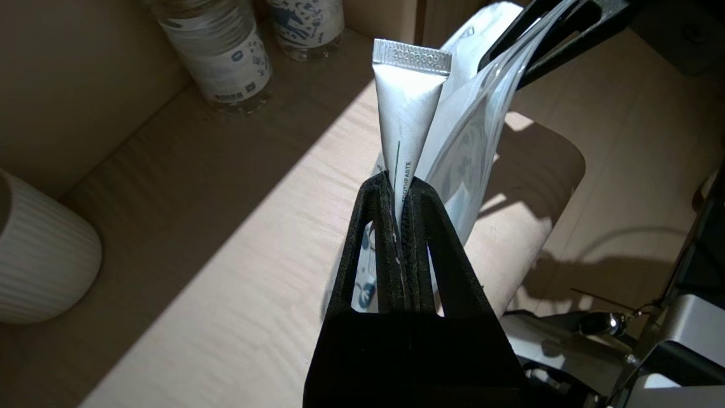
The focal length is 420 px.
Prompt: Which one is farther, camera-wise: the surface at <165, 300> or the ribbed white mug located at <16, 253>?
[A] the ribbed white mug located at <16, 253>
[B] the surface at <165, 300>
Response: B

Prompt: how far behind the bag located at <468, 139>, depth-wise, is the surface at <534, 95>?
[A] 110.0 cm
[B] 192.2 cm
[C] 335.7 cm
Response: A

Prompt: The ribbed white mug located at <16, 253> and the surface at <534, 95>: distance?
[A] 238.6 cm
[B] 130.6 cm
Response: B

